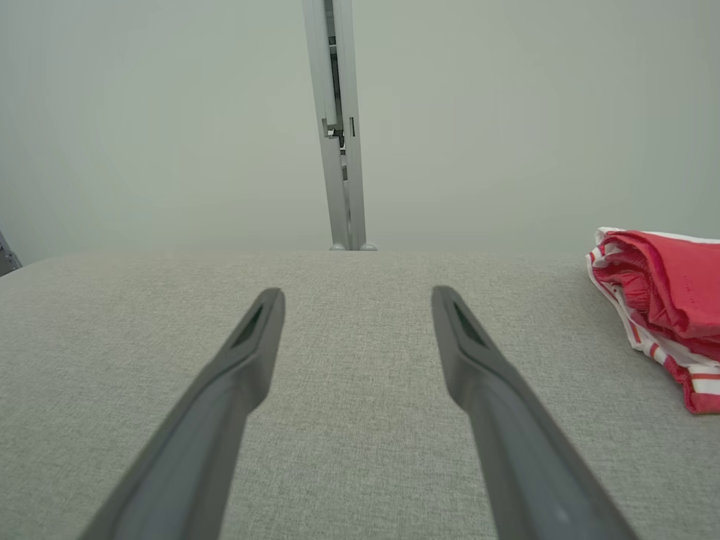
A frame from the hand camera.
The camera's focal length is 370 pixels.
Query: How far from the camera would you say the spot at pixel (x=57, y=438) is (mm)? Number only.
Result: 252
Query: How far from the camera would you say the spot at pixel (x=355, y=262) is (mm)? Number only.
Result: 458
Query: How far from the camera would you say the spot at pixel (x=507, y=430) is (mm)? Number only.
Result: 68
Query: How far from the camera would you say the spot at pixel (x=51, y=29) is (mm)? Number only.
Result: 718
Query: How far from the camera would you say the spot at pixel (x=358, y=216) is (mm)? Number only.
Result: 805
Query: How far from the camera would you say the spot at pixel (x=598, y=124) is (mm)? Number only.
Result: 643
